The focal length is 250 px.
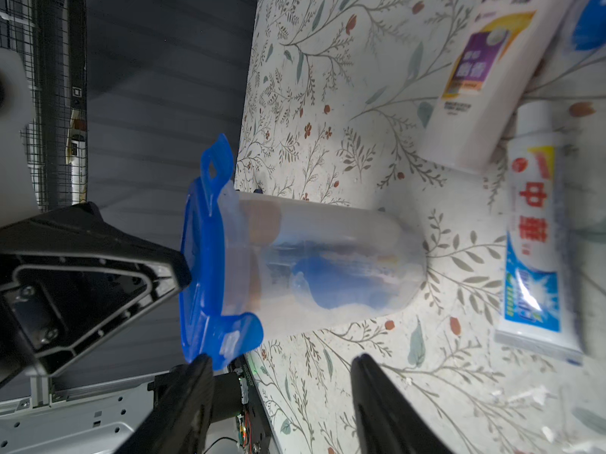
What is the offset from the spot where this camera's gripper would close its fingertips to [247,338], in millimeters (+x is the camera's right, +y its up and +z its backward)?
(-18, 4, -13)

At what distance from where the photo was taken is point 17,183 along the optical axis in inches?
4.66

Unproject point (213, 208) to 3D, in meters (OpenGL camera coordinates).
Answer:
(-0.036, 0.007, -0.100)

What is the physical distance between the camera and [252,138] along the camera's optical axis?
0.484 metres

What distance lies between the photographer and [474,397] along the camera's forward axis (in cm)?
15.2

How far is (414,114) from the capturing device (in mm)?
191

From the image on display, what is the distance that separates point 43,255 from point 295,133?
0.291 meters

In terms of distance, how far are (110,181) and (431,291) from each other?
23.99 inches

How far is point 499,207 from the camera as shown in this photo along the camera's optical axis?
0.145m

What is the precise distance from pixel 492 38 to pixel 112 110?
1.966 feet

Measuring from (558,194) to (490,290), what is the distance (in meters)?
0.055

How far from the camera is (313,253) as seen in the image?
0.131m

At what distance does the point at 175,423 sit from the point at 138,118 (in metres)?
0.592

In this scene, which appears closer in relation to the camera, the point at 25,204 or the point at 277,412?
the point at 25,204

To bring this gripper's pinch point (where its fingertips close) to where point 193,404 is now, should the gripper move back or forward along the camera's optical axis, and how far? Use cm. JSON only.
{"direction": "back", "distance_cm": 1.9}

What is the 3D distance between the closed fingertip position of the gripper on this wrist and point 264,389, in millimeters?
352

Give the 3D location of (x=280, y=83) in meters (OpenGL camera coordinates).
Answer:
(-0.036, 0.205, -0.386)

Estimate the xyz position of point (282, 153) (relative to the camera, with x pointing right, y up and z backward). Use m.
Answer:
(-0.031, 0.101, -0.371)

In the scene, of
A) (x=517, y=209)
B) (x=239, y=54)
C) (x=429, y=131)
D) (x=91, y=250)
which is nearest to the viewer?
(x=91, y=250)

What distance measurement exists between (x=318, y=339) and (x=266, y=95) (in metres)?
0.369

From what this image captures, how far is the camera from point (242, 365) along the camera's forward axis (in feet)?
1.503

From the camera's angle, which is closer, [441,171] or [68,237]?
[68,237]

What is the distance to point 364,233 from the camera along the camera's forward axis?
0.157 m

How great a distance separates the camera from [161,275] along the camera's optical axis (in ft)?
0.343

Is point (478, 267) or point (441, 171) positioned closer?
point (478, 267)

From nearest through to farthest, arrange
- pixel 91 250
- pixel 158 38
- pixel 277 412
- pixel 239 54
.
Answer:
pixel 91 250 < pixel 277 412 < pixel 158 38 < pixel 239 54

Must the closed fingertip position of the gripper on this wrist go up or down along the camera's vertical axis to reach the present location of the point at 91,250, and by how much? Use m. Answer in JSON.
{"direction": "up", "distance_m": 0.040}
